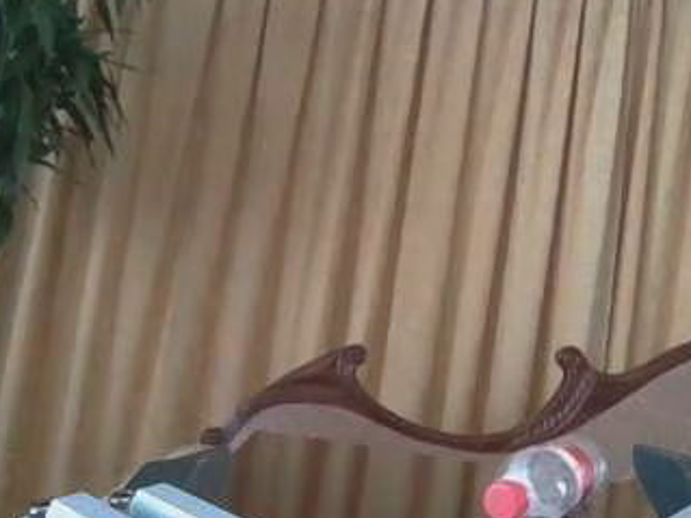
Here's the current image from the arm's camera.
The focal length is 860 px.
**Depth to the bottle @ 546,482, please. Tell me briefly.**
Close to 71 cm.

**How far does the spot at pixel 577,389 lie from the point of view of this shot? Tell me briefly.**
217 cm or so.

**what is distance of the spot at pixel 31,200 to the camera
Answer in a sentence.**
It's 269 cm away.

**ok so the spot at pixel 653,311 and the spot at pixel 300,376, which one is further away from the camera in this shot
Tell me briefly.**
Probably the spot at pixel 653,311.

**Please tell me the depth of the spot at pixel 382,131 as seen from the camera. Tell me briefly.**
Somewhere near 276 cm.

**Can you tell if the spot at pixel 196,326 is more than 700 cm away from the camera? Write 1 for yes and 0 for no.**
0

**Tell me the distance from the viewpoint to the spot at pixel 354,124. Tell me briefly.**
Roughly 277 cm from the viewpoint.

